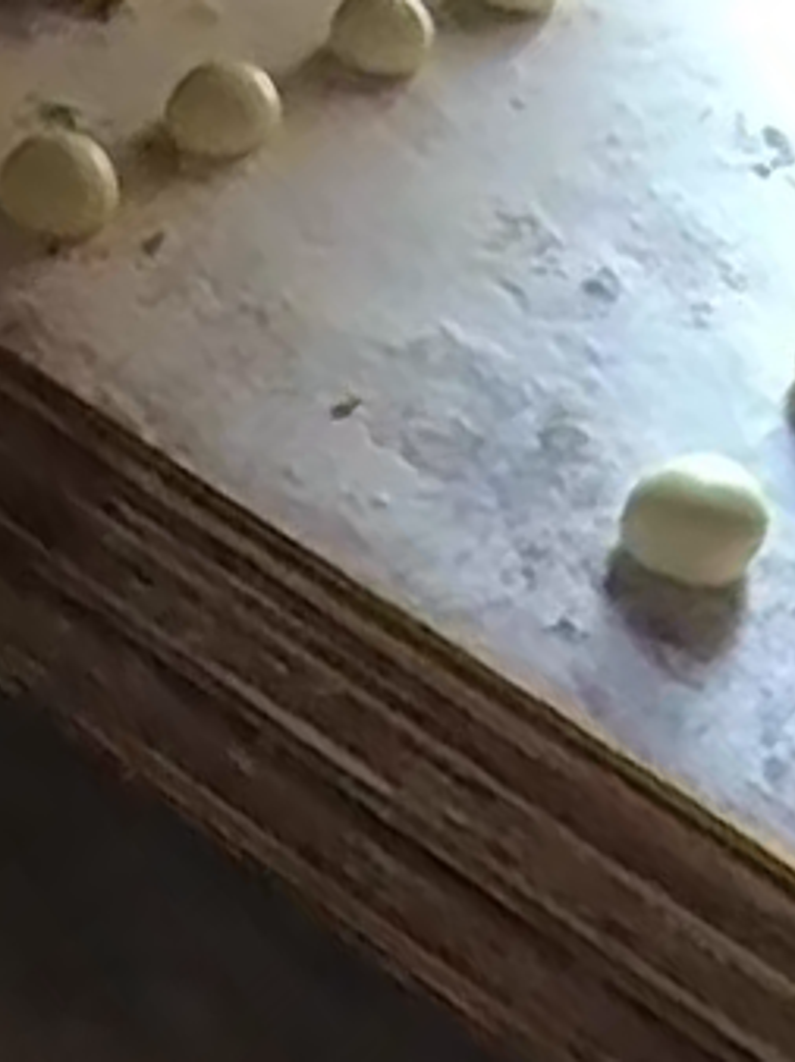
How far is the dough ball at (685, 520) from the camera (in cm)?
46.2
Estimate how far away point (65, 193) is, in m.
0.519
